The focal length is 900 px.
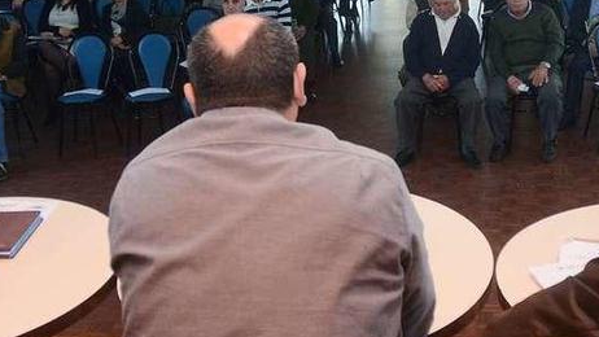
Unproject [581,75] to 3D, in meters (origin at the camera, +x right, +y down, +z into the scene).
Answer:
(1.88, -0.62, 5.99)

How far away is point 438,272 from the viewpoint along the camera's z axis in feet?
6.91

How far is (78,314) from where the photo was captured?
203 centimetres

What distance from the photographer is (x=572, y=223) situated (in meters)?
2.34

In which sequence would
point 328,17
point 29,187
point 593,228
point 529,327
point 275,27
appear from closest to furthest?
point 529,327 < point 275,27 < point 593,228 < point 29,187 < point 328,17

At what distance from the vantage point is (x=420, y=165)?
5536 millimetres

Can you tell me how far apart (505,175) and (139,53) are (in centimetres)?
254

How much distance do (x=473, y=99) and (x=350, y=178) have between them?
4.28m

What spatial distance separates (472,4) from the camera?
11160 mm

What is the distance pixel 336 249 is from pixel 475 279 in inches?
31.9

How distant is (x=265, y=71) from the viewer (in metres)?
1.57

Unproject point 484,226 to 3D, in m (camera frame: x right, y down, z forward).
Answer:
(0.93, 0.29, 4.52)

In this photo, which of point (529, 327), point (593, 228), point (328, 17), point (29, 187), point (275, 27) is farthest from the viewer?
point (328, 17)

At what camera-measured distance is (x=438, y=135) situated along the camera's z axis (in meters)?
6.11

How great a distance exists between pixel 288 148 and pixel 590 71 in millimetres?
5175

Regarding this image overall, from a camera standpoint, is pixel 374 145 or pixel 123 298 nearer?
pixel 123 298

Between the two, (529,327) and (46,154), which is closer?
(529,327)

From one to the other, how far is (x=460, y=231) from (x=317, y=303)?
108cm

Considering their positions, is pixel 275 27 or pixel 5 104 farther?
pixel 5 104

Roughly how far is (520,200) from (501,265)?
2.81 m

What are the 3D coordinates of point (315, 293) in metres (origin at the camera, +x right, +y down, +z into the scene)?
(0.02, 0.19, 1.34)

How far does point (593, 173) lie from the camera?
17.1 ft

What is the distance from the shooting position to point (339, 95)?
7294mm
